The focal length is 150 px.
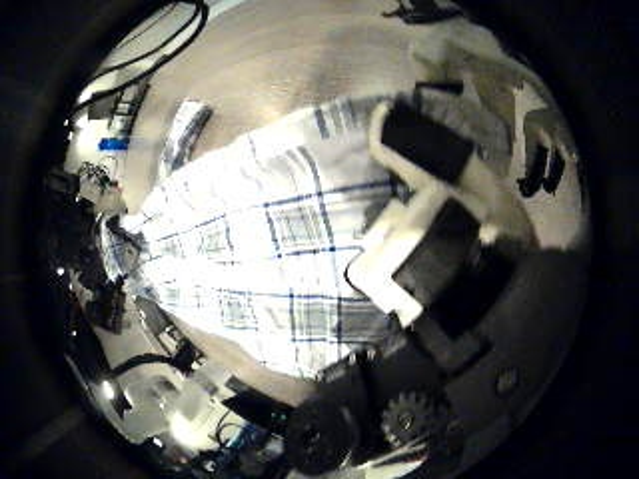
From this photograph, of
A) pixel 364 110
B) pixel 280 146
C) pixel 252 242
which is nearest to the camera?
pixel 364 110

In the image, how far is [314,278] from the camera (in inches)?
4.73

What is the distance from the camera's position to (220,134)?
126mm

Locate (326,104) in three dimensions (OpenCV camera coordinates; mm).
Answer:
(10, -100, 92)

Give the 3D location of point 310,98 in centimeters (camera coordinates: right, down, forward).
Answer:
(-0.3, -10.9, 9.3)

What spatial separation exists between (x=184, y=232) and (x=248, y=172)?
124 mm

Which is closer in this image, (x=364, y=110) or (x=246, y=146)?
(x=364, y=110)

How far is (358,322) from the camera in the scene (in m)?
0.110

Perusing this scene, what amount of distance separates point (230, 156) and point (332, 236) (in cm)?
12.1

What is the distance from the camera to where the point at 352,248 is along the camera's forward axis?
10.7 centimetres

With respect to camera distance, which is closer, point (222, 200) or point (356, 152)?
point (356, 152)

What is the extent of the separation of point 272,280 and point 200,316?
0.461 ft

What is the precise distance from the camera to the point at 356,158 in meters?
0.095

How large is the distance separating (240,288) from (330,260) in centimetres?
10.0

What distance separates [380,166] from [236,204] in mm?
124

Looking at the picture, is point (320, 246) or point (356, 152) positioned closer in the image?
point (356, 152)

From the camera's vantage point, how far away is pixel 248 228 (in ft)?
0.426

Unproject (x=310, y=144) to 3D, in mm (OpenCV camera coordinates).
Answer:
(-3, -68, 102)

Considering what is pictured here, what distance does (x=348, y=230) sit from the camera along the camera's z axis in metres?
0.106

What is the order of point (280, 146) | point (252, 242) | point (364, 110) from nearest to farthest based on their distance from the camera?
point (364, 110)
point (280, 146)
point (252, 242)

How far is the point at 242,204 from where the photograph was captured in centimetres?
12.8

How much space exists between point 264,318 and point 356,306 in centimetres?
9.2

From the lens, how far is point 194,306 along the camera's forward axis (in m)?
0.164
